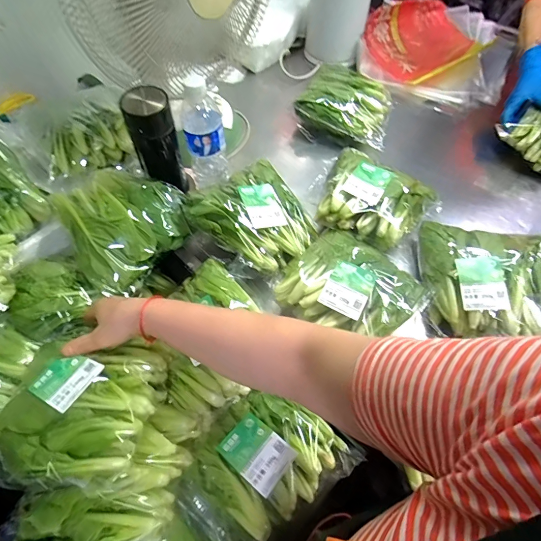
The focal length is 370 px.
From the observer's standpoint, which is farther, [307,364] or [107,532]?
[107,532]

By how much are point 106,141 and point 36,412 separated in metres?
0.432

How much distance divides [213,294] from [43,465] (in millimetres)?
263

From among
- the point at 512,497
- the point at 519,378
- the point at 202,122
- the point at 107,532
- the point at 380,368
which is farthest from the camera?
the point at 202,122

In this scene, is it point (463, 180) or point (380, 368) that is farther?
point (463, 180)

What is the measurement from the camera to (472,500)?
188 mm

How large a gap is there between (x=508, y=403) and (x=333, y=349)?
16.6cm

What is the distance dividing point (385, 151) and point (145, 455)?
26.12 inches

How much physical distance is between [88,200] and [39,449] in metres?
0.334

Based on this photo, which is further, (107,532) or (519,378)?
(107,532)

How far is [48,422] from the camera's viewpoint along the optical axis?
15.43 inches

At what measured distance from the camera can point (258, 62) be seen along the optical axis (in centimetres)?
88.1

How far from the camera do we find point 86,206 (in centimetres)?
54.0

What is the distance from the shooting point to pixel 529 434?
171mm

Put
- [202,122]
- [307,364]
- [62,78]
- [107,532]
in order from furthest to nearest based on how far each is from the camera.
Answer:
[62,78], [202,122], [107,532], [307,364]

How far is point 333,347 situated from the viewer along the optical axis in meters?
0.345

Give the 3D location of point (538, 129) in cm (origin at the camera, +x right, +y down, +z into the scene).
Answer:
(47.7, -25.1, 65.6)

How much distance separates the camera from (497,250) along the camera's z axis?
0.545 m

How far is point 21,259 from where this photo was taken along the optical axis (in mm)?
558

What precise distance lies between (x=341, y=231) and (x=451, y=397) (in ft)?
1.298

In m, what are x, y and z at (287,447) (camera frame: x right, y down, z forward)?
(0.020, 0.210, 0.435)

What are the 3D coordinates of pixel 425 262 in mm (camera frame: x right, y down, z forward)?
(246, -13, 583)

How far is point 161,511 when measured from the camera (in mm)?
396
